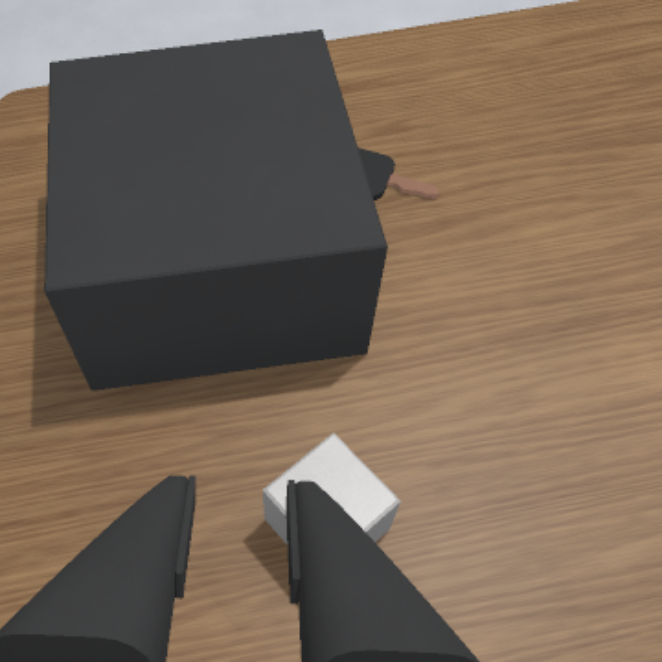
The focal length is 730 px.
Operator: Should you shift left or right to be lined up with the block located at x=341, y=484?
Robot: That's right.
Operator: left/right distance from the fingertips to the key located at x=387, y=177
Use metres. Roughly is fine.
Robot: 0.06 m to the right or so.
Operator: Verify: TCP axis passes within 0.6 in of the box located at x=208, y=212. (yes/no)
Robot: no
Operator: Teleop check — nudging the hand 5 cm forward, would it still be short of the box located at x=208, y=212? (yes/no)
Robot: yes
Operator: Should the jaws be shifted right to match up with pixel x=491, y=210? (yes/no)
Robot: yes
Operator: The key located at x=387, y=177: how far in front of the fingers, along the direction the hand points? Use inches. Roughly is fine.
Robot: Approximately 8 in.
